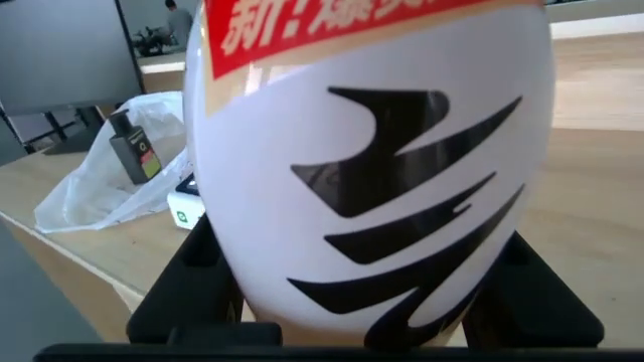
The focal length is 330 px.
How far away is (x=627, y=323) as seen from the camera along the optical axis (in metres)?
0.254

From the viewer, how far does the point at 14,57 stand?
3.549 feet

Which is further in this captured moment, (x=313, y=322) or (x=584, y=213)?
(x=584, y=213)

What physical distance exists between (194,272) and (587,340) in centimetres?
8.4

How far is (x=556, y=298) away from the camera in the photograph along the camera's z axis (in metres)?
0.071

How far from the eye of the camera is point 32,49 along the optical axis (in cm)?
103.7

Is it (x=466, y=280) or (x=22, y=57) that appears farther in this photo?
(x=22, y=57)

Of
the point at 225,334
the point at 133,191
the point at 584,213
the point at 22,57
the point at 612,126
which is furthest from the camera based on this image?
the point at 22,57

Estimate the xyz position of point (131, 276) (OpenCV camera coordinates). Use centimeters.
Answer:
(-23.9, 11.8, 40.7)

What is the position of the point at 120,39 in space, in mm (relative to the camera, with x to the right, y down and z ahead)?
(-556, -389, 893)

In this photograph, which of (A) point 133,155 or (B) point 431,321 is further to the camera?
(A) point 133,155

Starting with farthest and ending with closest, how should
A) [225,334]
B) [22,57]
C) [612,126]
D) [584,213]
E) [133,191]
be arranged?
1. [22,57]
2. [133,191]
3. [612,126]
4. [584,213]
5. [225,334]

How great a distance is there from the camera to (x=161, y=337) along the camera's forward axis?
64mm

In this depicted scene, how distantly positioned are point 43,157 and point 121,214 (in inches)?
25.80

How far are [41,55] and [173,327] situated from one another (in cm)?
137.3

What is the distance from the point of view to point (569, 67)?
452 mm

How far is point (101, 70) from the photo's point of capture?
964 millimetres

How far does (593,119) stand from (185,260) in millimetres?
582

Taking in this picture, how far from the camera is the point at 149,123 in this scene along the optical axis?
737 millimetres

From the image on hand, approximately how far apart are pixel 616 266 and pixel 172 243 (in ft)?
1.608

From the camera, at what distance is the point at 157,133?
749 mm

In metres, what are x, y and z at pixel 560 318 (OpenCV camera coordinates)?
(0.049, 0.028, 0.067)

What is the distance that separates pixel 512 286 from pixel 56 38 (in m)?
1.327
